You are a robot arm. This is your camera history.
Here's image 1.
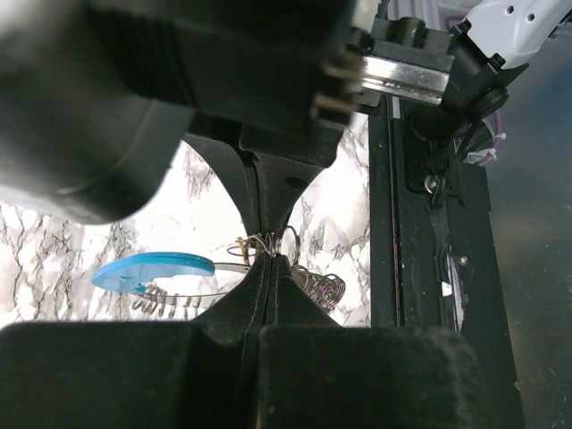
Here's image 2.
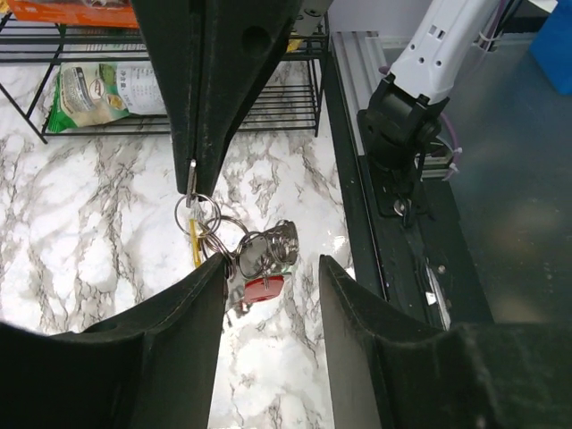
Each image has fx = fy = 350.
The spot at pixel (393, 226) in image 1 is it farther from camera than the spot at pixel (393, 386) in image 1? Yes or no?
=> yes
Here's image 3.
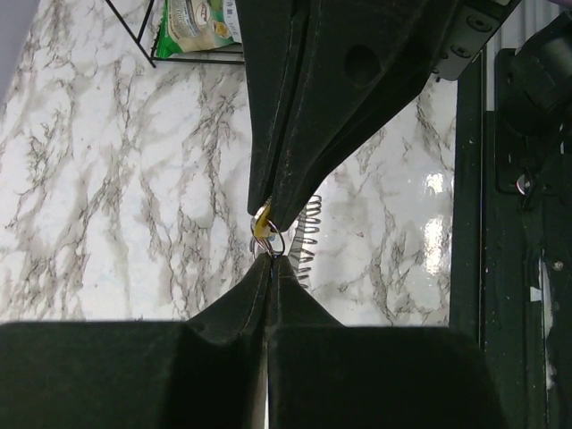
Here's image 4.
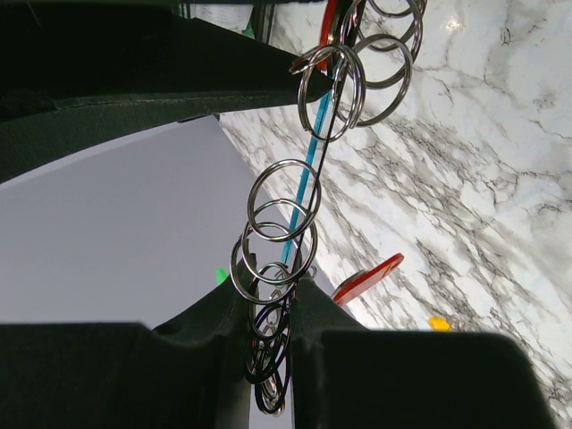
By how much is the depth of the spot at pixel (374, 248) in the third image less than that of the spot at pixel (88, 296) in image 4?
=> 25.9cm
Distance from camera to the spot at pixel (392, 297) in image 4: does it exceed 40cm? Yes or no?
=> yes
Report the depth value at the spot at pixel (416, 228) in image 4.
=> around 47.0cm
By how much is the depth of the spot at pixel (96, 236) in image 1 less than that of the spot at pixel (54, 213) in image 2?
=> 13.5cm
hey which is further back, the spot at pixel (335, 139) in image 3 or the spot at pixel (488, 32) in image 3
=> the spot at pixel (335, 139) in image 3
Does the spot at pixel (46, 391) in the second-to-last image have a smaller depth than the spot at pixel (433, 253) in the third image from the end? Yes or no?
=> yes
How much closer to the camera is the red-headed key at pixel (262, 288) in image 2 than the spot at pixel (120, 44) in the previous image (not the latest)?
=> 39.6cm
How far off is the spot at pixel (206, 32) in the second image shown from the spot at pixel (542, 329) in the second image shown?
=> around 9.7cm
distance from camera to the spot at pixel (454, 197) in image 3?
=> around 43.5cm
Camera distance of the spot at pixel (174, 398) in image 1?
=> around 3.3cm
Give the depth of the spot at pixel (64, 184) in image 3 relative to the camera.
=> around 52.1cm
